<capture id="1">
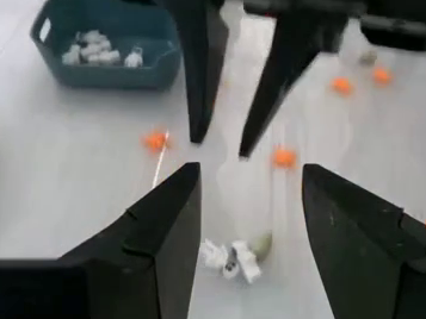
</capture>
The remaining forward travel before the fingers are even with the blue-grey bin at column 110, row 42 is 36.7cm.
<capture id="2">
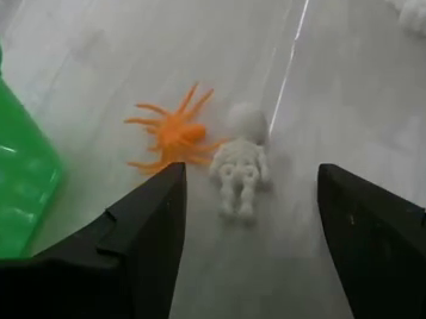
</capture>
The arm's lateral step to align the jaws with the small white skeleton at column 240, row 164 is 0.4cm left.
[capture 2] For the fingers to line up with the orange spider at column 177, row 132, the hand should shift 2.3cm left.
